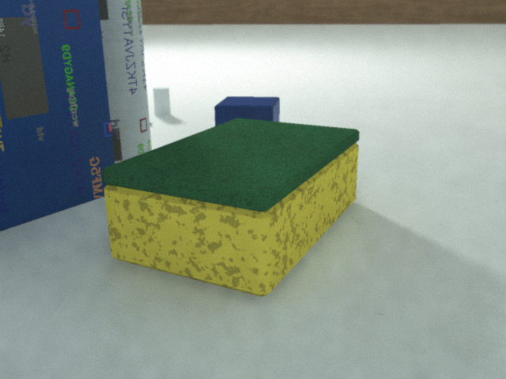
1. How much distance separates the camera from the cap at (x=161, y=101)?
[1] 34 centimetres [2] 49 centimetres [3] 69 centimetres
[2]
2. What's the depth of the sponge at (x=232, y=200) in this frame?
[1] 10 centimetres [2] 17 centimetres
[2]
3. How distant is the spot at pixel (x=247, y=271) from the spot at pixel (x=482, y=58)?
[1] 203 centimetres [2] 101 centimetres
[2]
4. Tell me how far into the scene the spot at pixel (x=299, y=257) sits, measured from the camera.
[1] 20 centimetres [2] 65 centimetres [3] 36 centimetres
[1]
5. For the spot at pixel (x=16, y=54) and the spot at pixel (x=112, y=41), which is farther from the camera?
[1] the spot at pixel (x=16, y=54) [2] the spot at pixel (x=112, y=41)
[2]
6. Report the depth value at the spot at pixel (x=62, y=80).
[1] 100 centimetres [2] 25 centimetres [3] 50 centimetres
[2]
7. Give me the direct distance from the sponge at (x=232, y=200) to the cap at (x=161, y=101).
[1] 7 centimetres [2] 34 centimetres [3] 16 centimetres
[2]
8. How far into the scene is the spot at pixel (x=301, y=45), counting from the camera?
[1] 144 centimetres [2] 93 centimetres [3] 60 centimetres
[1]
